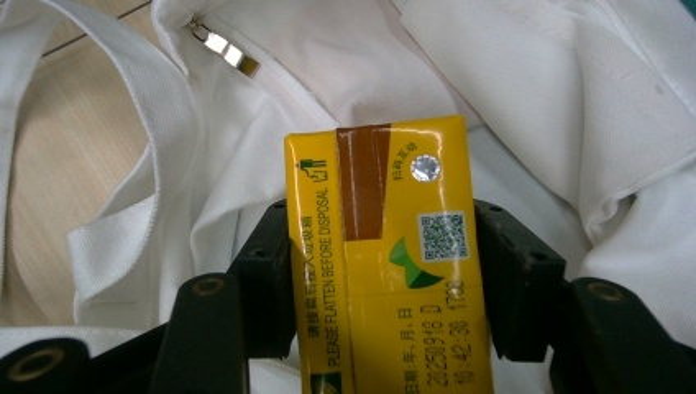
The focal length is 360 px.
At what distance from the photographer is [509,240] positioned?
74mm

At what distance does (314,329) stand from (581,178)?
136 millimetres

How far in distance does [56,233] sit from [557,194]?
254 mm

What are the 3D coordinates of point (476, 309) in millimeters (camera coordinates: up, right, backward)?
(-22, 25, -70)

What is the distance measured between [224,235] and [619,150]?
0.166 meters

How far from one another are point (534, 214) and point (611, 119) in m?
0.062

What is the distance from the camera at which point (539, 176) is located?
0.177 metres

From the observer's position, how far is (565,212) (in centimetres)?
18.6

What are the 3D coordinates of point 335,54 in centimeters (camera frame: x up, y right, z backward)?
(6.9, -0.6, -17.2)

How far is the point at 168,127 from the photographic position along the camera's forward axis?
0.397ft

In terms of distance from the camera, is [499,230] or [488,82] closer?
[499,230]

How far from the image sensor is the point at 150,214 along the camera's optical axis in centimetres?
13.3

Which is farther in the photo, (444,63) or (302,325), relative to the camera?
(444,63)

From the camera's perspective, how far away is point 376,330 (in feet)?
0.219

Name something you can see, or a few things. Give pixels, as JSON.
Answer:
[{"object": "carton", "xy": [394, 261]}]

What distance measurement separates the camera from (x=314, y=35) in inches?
6.94

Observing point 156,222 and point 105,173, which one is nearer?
point 156,222

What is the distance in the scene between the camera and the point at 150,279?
13.9 centimetres
